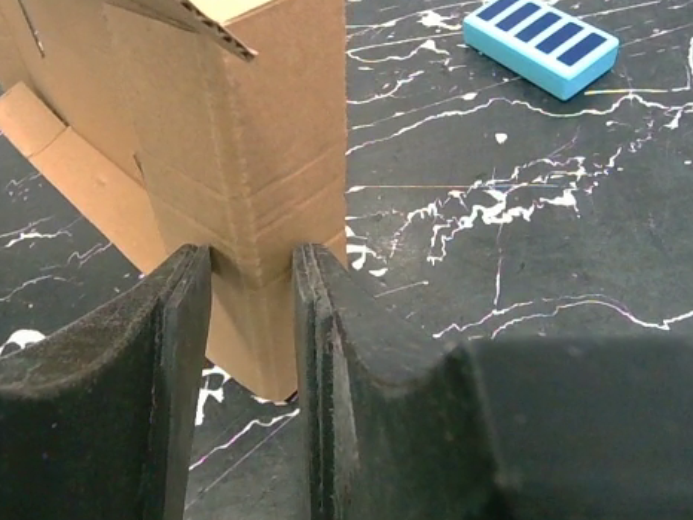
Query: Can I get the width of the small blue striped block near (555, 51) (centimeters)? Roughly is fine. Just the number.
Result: 3
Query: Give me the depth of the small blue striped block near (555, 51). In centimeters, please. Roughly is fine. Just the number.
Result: 23
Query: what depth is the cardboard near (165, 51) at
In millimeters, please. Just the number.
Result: 117
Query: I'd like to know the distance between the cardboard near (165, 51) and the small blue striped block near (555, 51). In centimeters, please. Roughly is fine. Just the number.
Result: 18
